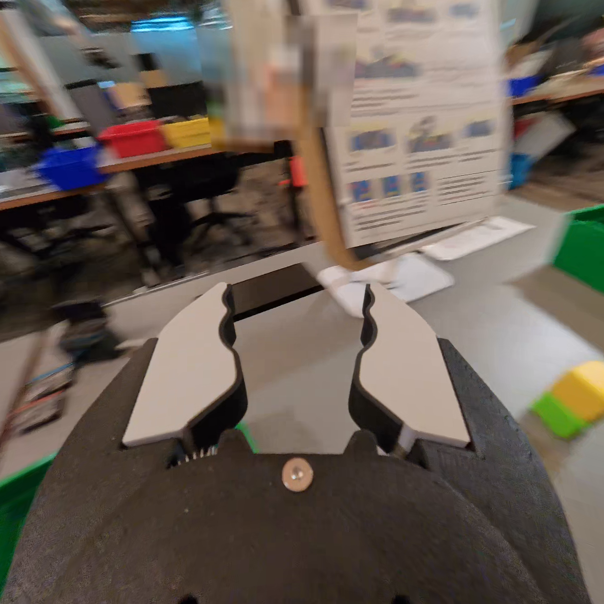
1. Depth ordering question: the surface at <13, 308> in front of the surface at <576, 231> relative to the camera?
Nope.
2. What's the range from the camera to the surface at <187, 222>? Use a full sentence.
Relative to the camera, the surface at <187, 222> sits at a depth of 2108 mm.
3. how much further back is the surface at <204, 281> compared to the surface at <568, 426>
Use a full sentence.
Seen from the camera, the surface at <204, 281> lies further off than the surface at <568, 426> by about 295 mm.
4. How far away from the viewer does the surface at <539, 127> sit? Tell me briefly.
The depth of the surface at <539, 127> is 2393 mm.
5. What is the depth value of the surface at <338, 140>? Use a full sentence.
The image puts the surface at <338, 140> at a depth of 296 mm.
